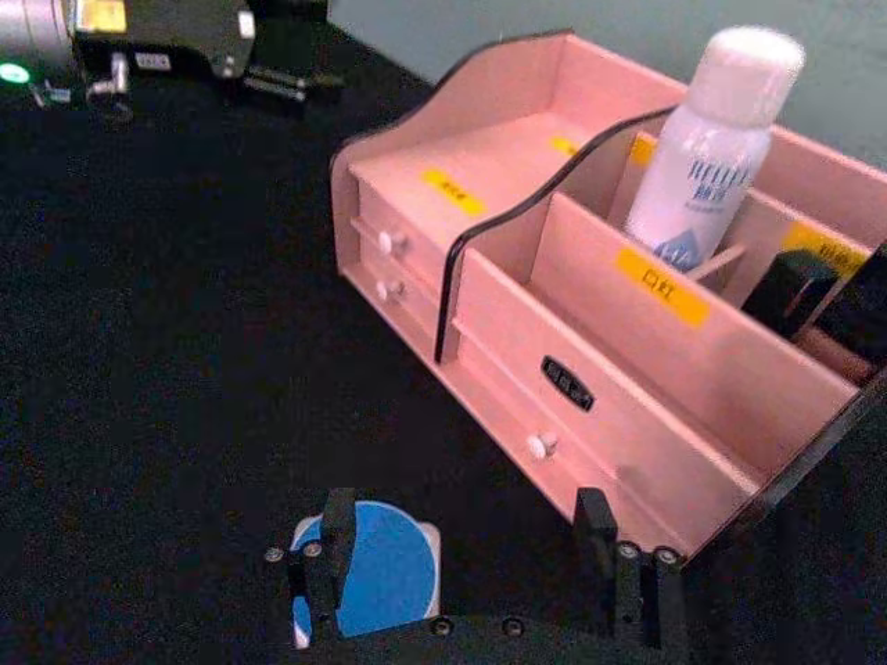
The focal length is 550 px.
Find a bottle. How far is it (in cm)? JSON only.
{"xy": [713, 146], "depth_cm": 21.8}
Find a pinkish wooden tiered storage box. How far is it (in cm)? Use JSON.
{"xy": [670, 360], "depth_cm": 26.1}
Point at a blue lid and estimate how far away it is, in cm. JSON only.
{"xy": [390, 588], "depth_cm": 18.6}
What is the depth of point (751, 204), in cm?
26.2
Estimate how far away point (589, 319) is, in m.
0.29
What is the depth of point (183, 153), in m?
0.47
